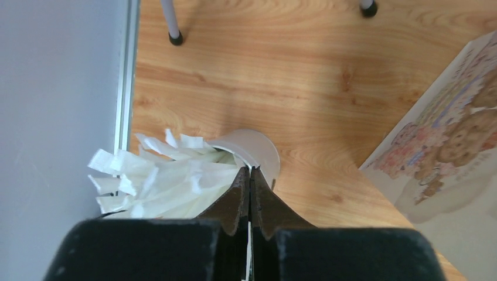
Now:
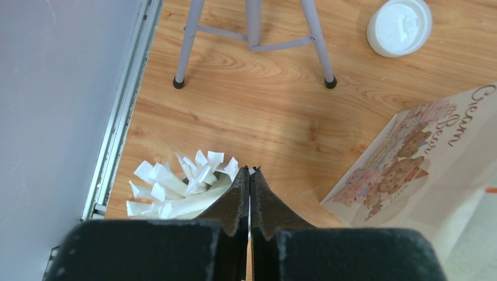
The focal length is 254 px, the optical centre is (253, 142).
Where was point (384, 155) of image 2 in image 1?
[449, 104]
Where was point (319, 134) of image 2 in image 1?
[355, 82]
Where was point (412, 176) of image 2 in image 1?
[496, 140]
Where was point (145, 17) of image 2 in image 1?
out of view
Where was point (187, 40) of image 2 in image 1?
out of view
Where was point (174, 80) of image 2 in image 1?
[170, 36]
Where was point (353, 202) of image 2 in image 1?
[400, 173]
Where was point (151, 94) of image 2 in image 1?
[150, 56]
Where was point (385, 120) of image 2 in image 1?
[452, 52]
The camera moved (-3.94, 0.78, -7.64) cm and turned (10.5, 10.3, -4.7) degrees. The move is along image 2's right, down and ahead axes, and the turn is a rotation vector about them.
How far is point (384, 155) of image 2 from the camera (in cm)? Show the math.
Match in image 1: (449, 104)
Lens distortion: small
Corrected for the turn = (449, 104) rotated by (-10.5, -10.3, 4.7) degrees = (384, 165)
Parallax in y = 165 - 155 = 10 px
Pixels from centre = 165 - 142 = 23 px
Depth = (focal length · move down - pixels from centre · move ahead) / parallax = (254 · 0.78 - 23 · (-7.64)) / 10 = (198.12 - (-175.72)) / 10 = 373.84 / 10 = 37.4 cm
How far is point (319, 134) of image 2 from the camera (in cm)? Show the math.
Match in image 1: (355, 82)
Lens distortion: small
Corrected for the turn = (355, 82) rotated by (-10.5, -10.3, 4.7) degrees = (306, 138)
Parallax in x = 306 - 319 = -13 px
Pixels from centre = 306 - 253 = 53 px
Depth = (focal length · move right - pixels from centre · move ahead) / parallax = (254 · (-3.94) - 53 · (-7.64)) / (-13) = (-1000.76 - (-404.92)) / (-13) = -595.84 / (-13) = 45.8 cm
